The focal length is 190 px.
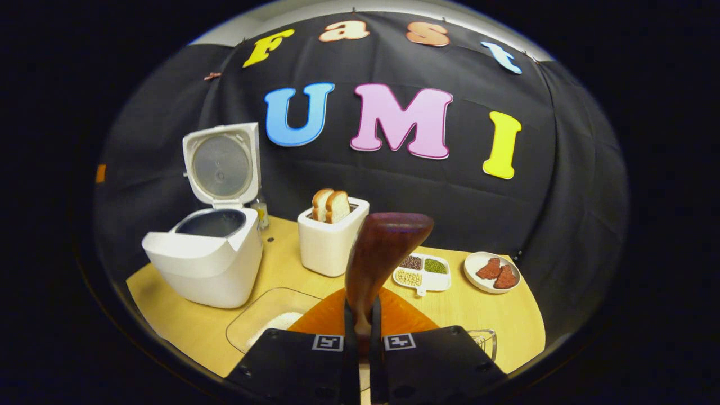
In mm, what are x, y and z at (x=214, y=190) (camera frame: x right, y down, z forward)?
(-426, -52, 392)

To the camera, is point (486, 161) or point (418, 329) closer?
point (418, 329)

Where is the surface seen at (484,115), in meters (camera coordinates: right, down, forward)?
(0.458, -0.383, 0.466)

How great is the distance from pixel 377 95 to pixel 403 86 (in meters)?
0.108

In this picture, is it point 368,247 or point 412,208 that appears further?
point 412,208

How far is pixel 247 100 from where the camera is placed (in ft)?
1.874

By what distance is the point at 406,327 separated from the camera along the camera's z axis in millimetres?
76

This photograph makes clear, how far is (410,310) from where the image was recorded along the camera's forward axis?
0.311 ft

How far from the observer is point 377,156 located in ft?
2.016

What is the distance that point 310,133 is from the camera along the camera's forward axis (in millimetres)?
630

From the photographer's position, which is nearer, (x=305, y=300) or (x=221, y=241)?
(x=221, y=241)

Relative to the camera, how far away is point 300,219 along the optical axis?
0.382 meters

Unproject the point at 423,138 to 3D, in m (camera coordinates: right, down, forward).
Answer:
(0.215, -0.267, 0.556)

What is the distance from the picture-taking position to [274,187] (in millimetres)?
740

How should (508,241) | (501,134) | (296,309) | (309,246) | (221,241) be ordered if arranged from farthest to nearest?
(508,241)
(501,134)
(309,246)
(296,309)
(221,241)

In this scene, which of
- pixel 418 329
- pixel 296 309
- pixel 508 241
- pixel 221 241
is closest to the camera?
pixel 418 329

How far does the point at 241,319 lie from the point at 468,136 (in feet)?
2.840

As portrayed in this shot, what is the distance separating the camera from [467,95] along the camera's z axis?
0.454 metres

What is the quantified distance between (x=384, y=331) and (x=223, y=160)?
19.82 inches

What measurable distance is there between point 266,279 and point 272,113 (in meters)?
0.723

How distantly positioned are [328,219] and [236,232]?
20.8cm

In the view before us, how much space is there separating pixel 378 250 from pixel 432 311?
0.348 meters

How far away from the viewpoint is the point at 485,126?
0.481 metres
